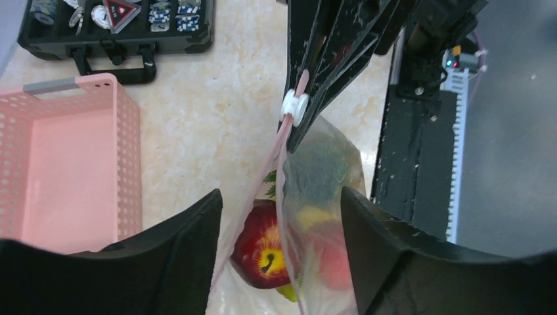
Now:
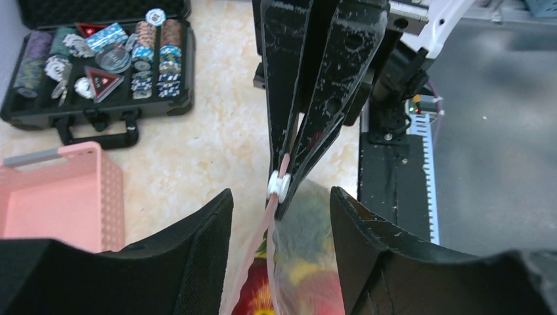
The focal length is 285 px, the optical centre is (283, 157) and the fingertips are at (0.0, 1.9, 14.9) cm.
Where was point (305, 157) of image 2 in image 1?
[327, 77]
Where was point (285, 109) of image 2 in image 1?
[309, 15]
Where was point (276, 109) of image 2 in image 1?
[298, 15]
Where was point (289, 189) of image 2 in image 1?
[305, 114]
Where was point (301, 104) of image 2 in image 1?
[328, 12]
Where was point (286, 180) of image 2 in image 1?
[303, 101]
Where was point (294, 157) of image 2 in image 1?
[314, 76]
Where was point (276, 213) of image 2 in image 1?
[288, 140]
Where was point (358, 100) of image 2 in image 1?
[398, 18]
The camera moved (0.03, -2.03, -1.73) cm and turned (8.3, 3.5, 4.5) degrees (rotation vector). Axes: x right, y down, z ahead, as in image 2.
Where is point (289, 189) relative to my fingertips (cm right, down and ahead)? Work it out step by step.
In image 1: (305, 114)
Lens distortion: small
With the camera's turn undone = (305, 114) rotated by (-8.3, -3.5, -4.5) degrees = (286, 155)
Disparity in y = 155 - 189 = -34 px
Pixels from centre = 155 - 157 = -2 px
Depth = (focal length * move down - pixels from centre * move ahead) / disparity = (285 * (-2.03) - (-2) * (-1.73)) / (-34) = (-578.55 - 3.46) / (-34) = -582.01 / (-34) = 17.1 cm
Right of the camera = (x - centre x) * depth / focal length = (289 - 283) * 17.1 / 285 = 0.4 cm
Down from the camera = (y - centre y) * depth / focal length = (189 - 157) * 17.1 / 285 = 1.9 cm
Offset = (right, down, depth) - fingertips = (0.4, 1.9, 17.1) - (0.0, 1.9, 14.9) = (0.4, 0.0, 2.2) cm
Between the fingers? maybe
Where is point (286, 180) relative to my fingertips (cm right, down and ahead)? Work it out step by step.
In image 1: (303, 101)
Lens distortion: small
With the camera's turn undone = (303, 101) rotated by (-8.3, -3.5, -4.5) degrees = (283, 142)
Disparity in y = 142 - 180 = -38 px
Pixels from centre = 142 - 157 = -15 px
Depth = (focal length * move down - pixels from centre * move ahead) / disparity = (285 * (-2.03) - (-15) * (-1.73)) / (-38) = (-578.55 - 25.95) / (-38) = -604.5 / (-38) = 15.9 cm
Right of the camera = (x - centre x) * depth / focal length = (286 - 283) * 15.9 / 285 = 0.2 cm
Down from the camera = (y - centre y) * depth / focal length = (180 - 157) * 15.9 / 285 = 1.3 cm
Offset = (right, down, depth) - fingertips = (0.2, 1.3, 15.9) - (0.0, 1.9, 14.9) = (0.2, -0.6, 1.0) cm
Between the fingers? maybe
